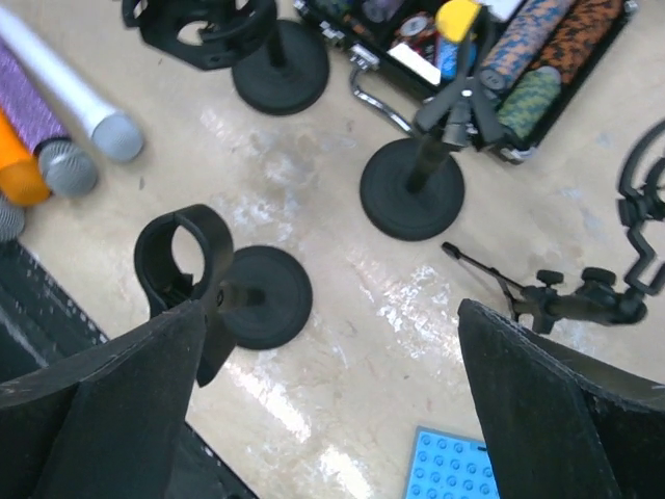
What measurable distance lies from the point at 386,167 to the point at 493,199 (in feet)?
0.392

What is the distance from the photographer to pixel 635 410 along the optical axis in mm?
66

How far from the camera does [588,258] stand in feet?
1.541

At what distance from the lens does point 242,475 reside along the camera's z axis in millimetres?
457

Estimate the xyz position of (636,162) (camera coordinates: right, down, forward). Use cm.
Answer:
(17.7, -5.1, 26.2)

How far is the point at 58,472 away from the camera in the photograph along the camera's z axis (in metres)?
0.072

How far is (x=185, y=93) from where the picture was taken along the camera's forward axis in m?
0.508

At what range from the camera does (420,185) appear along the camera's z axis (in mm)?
434

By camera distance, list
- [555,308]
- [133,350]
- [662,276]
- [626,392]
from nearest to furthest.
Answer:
[626,392] < [133,350] < [662,276] < [555,308]

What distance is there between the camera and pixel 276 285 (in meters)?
0.467

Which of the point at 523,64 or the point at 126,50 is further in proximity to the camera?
the point at 126,50

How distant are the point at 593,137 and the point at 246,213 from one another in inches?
15.11

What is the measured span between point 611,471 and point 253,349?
426mm

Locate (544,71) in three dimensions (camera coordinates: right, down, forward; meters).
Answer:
(0.215, -0.181, 0.456)

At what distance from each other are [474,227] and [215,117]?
30.7 centimetres

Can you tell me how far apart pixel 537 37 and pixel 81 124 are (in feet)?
1.570

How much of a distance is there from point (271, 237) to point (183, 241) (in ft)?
0.317

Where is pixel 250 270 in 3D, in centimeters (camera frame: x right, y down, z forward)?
(-8.5, 2.2, 46.8)

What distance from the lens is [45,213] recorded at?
497mm

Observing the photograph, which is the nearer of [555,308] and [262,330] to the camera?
[555,308]

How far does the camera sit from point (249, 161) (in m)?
0.496

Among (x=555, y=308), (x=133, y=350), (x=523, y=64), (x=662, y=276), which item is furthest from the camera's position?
(x=523, y=64)

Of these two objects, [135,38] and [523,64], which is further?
[135,38]
